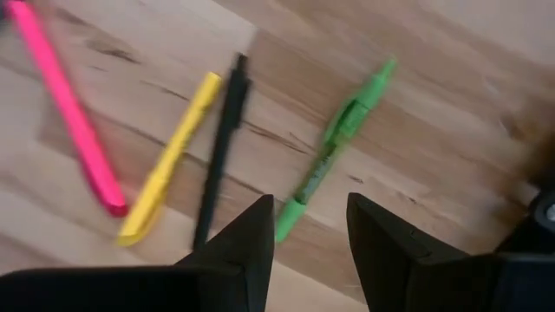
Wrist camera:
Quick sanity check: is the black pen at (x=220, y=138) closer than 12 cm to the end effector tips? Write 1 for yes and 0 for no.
1

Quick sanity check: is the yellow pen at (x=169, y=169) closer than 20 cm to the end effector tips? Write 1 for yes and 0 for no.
1

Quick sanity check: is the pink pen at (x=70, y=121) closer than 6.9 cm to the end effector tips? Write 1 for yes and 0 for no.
0

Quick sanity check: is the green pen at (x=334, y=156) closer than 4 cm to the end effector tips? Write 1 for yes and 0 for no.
0

